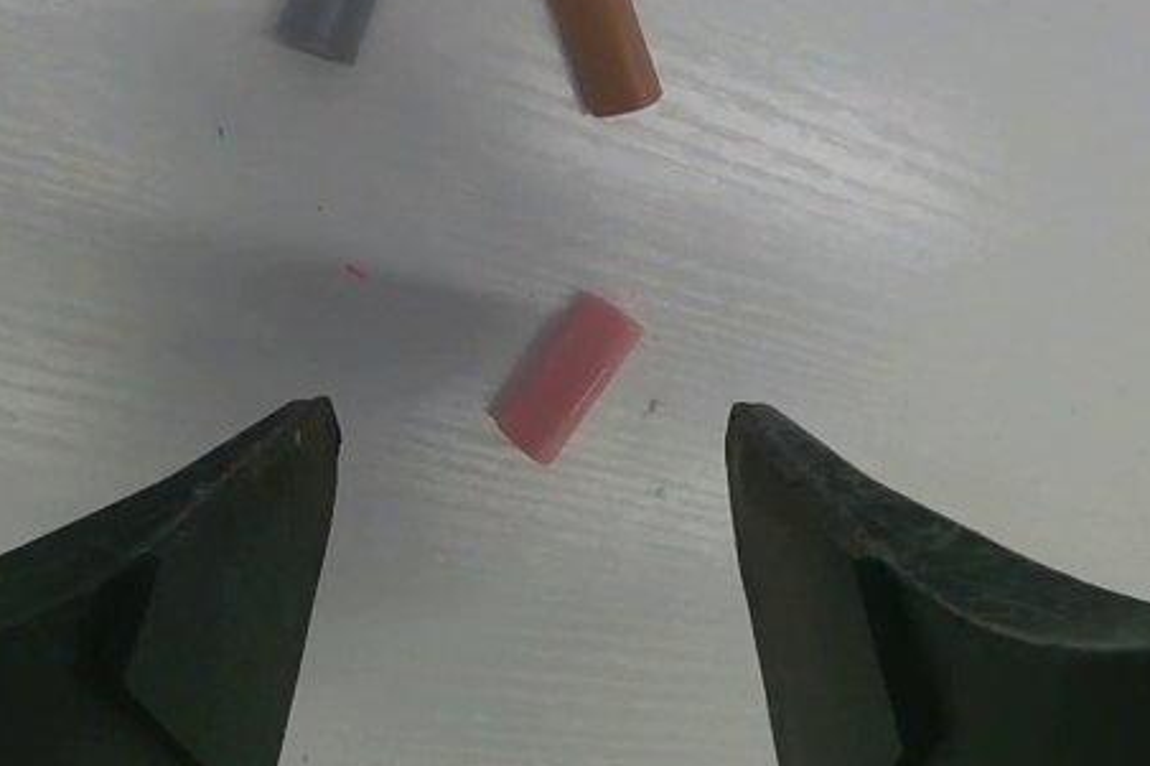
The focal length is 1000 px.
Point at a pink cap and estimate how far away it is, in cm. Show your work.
Position in the image: (548, 400)
Edges: (516, 444), (613, 306)
Apparent size = √((613 - 516)² + (444 - 306)²) = 169 px
Actual size ≈ 3.0 cm
Distance from the camera = focal length × actual size / apparent size = 1000 × 3.0 / 169 = 17.8 cm
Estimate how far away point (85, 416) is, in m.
0.16
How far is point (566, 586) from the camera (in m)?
0.20
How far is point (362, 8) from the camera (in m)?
0.15
